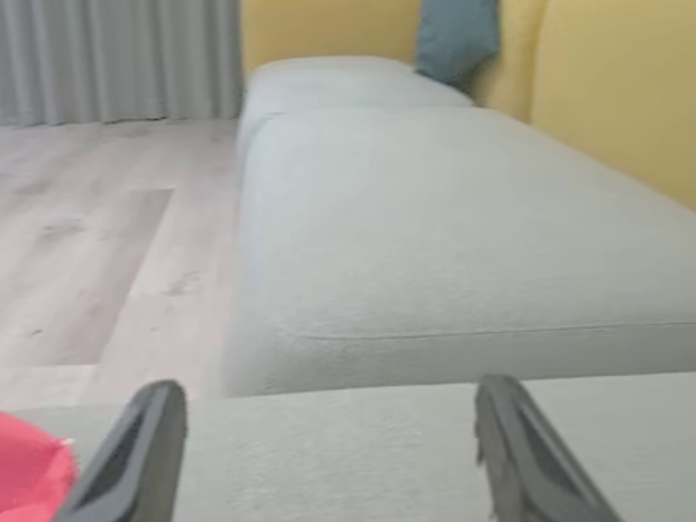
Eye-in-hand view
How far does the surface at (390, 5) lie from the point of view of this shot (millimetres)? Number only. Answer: 2804
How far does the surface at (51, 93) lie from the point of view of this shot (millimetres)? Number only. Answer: 3641
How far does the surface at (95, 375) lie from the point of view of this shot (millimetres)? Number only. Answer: 1244
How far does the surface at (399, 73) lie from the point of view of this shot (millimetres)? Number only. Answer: 2169
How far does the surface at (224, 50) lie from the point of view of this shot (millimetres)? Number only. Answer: 3695
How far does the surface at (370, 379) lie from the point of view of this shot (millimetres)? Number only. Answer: 606
